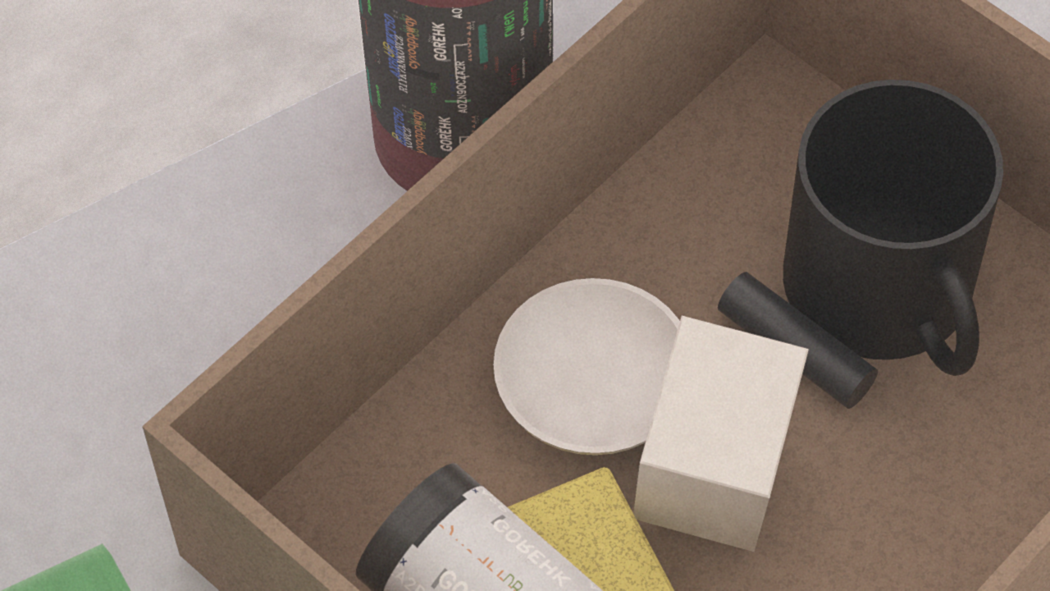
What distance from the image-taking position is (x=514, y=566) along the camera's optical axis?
1.035 m

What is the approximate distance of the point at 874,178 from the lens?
4.015ft

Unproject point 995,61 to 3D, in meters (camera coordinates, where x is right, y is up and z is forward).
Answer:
(0.211, 0.105, 1.170)

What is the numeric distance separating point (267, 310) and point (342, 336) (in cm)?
10.1

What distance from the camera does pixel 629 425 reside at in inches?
46.26

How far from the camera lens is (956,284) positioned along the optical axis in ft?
3.673

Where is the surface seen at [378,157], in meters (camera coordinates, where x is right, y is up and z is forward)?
(-0.071, 0.067, 1.261)

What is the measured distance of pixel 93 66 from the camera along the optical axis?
5.451ft

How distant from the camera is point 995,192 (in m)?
1.130

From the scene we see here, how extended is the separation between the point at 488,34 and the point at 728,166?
17.2 cm

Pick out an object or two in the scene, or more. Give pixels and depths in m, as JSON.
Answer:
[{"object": "bowl", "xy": [586, 364], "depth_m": 1.193}, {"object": "box", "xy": [718, 432], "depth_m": 1.069}]

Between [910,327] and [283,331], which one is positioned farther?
[910,327]

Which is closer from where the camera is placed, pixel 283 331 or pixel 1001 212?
pixel 283 331

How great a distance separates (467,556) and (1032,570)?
0.734 feet

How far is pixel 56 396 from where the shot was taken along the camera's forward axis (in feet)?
3.923

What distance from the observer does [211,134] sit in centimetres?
178.9
